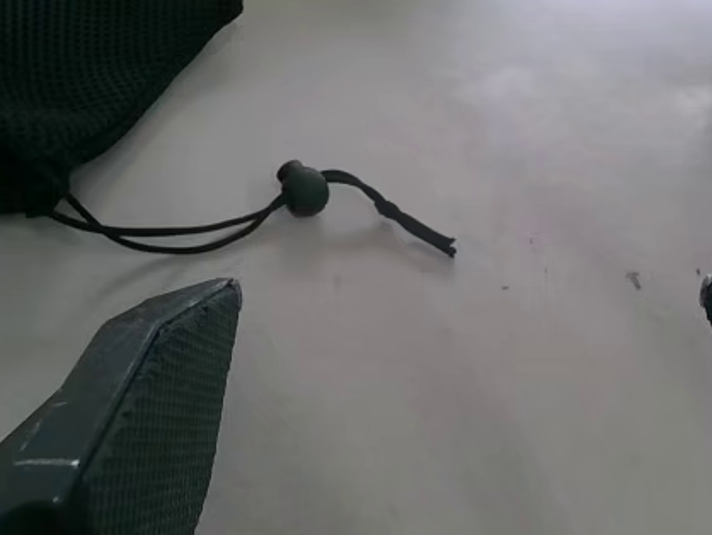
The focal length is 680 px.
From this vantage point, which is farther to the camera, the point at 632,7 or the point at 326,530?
the point at 632,7

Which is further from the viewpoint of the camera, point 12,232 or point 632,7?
point 632,7

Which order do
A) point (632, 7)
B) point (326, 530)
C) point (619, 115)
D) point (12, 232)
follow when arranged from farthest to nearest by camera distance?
point (632, 7), point (619, 115), point (12, 232), point (326, 530)

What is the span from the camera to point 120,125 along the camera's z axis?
216 mm

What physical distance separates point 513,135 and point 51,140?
17.0 cm

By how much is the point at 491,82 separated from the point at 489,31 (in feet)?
0.163

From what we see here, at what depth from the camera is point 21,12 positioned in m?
0.218

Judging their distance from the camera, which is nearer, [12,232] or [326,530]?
[326,530]

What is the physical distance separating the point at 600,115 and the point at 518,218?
0.319ft

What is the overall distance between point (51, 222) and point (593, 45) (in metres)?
0.280

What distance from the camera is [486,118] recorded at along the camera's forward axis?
0.902 ft

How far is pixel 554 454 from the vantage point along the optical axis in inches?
6.82

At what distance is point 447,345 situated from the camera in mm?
191

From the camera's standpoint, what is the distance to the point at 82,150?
201 mm

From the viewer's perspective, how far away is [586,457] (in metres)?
0.174

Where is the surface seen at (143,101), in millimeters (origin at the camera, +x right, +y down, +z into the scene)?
(-70, -55, 226)

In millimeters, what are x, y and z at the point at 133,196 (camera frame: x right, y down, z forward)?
(-65, -21, 204)

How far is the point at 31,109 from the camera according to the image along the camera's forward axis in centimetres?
19.7

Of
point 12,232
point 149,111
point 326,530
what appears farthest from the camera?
point 149,111

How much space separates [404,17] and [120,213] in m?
0.185

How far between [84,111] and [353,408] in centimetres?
12.2

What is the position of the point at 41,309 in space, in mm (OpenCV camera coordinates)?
(-77, 10, 171)

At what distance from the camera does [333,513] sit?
0.152 metres
